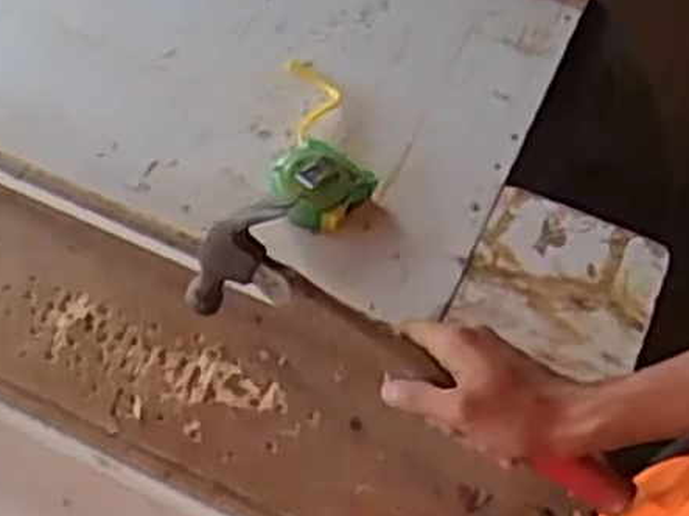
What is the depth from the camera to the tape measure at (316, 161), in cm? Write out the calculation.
Opposite edges: (288, 66), (349, 215)
Actual size parallel to the image plane: about 13.2 cm
Apparent size = sqrt((349 - 288)^2 + (215 - 66)^2) = 161 px
Focal length: about 1070 px
Distance = focal length * actual size / apparent size = 1070 * 13.2 / 161 = 87.7 cm
